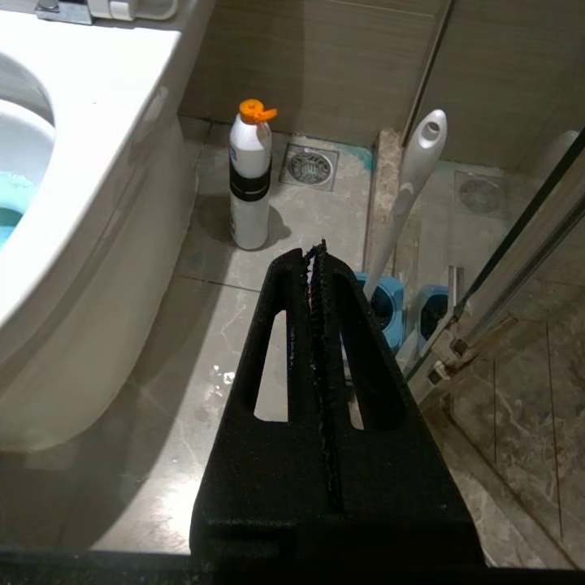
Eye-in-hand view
1. I'm curious how wide the white plastic cleaner bottle at <251, 132> is.
a) 57 mm
b) 30 mm
a
2. At what distance from the camera does the white plastic cleaner bottle at <251, 132> appear?
a) 678 mm
b) 1251 mm
a
